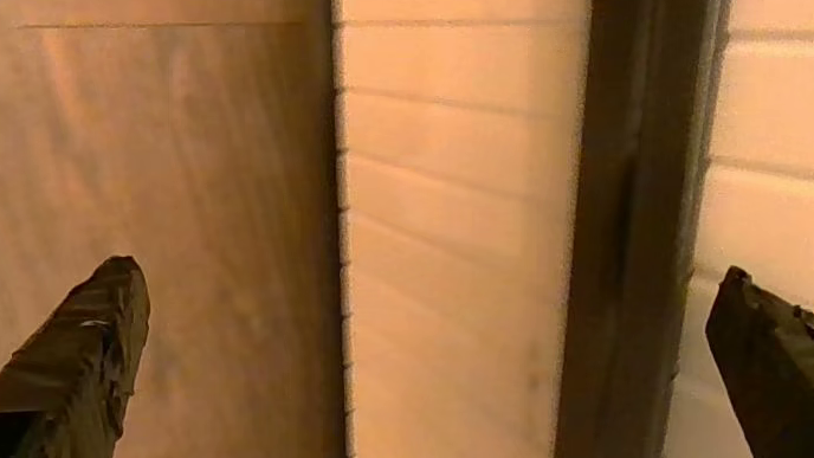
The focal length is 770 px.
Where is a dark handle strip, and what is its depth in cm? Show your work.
Position in the image: (624, 322)
Opposite edges: (564, 310), (680, 326)
Apparent size = √((680 − 564)² + (326 − 310)²) = 117 px
Actual size ≈ 2.5 cm
Depth = focal length × actual size ÷ apparent size = 770 × 2.5 ÷ 117 = 16.5 cm
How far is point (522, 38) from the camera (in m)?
0.181
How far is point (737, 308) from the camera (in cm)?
12.5
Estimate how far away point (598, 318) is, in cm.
16.1
